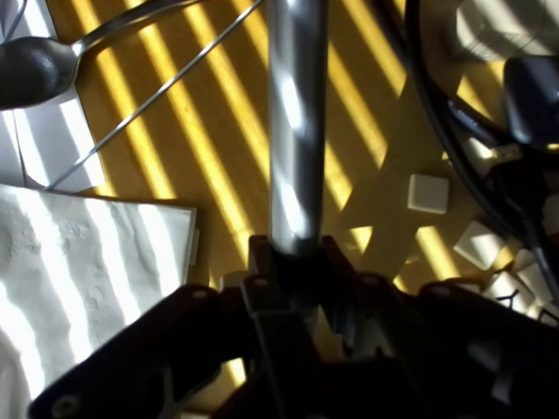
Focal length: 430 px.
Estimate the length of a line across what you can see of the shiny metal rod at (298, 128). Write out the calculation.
Physical size ≈ 1.7 cm
Opposite edges: (269, 128), (324, 128)
Size in pixels = 324 − 269 = 55 px
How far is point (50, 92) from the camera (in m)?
0.229
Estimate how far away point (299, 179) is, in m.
0.137
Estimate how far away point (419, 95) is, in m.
0.227
